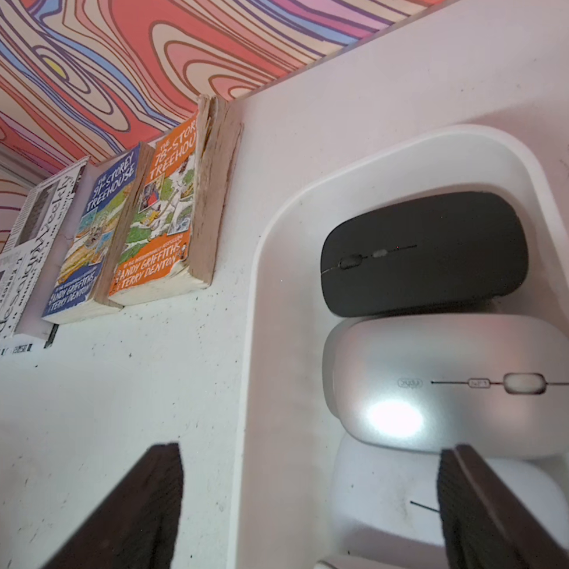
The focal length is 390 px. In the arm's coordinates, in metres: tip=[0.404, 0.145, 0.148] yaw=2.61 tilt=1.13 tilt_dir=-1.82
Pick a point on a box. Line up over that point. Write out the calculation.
Box: pixel (490, 139)
Spot straight below the gripper: (442, 496)
Error right in the picture: about 0.060 m
Error up in the picture: about 0.139 m
Picture right, in the arm's axes = (cos(yaw), sin(yaw)) = (cos(2.61), sin(2.61)) = (-0.862, 0.507)
Picture up, in the arm's axes = (-sin(yaw), cos(yaw)) = (-0.507, -0.862)
Move = error right * picture right + error up * picture up = 0.060 * (-0.862, 0.507) + 0.139 * (-0.507, -0.862) = (-0.122, -0.089) m
Target = tip + move = (0.404, 0.145) + (-0.122, -0.089) = (0.282, 0.056) m
Length of the move = sqrt((-0.122)^2 + (-0.089)^2) = 0.151 m
Lined up already (within 0.02 m)? 0.151 >= 0.02, so no
